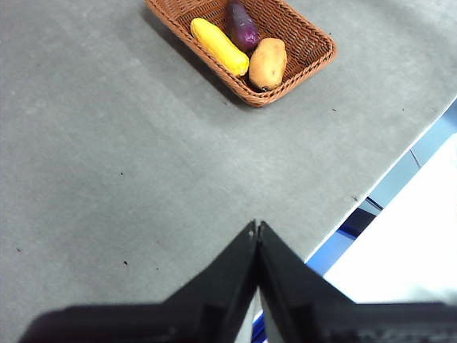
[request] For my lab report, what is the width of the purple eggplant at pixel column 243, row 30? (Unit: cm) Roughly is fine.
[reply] From the image, the width of the purple eggplant at pixel column 243, row 30 is estimated at 4 cm.
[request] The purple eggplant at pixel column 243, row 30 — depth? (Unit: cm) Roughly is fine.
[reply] Relative to the camera, the purple eggplant at pixel column 243, row 30 sits at a depth of 60 cm.
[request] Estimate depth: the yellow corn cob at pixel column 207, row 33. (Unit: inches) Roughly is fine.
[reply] The distance between the lens and the yellow corn cob at pixel column 207, row 33 is 23 in.
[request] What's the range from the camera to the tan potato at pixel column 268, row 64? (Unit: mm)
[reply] Measured from the camera, the tan potato at pixel column 268, row 64 is 555 mm away.
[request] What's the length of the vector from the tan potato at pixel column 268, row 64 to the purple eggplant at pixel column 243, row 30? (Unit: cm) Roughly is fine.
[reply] As the crow flies, the tan potato at pixel column 268, row 64 to the purple eggplant at pixel column 243, row 30 is 9 cm.
